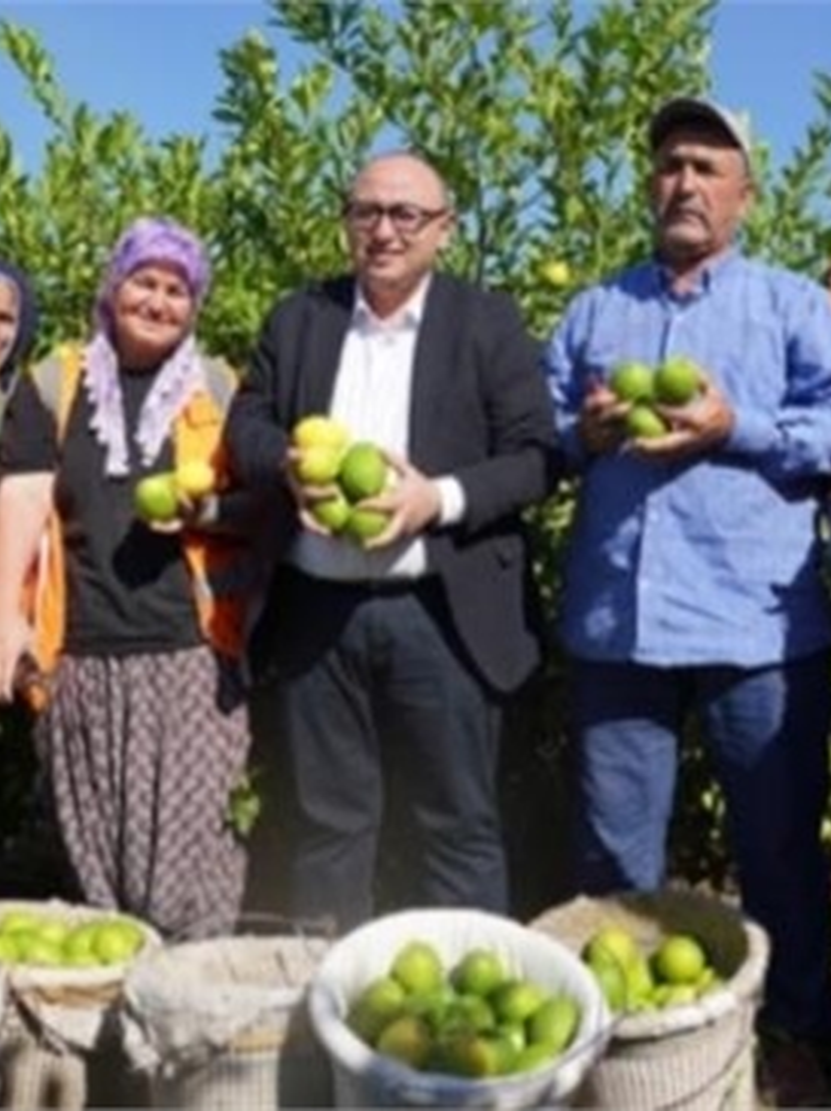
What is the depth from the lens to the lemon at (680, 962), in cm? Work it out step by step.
Edge pixels: (650, 960), (708, 960)
Real size across the line of sight ≈ 11.6 cm
Size in the image = 708 − 650 = 58 px
Focal length ≈ 1740 px
Distance = focal length × real size ÷ size in the image = 1740 × 11.6 ÷ 58 = 348.0 cm
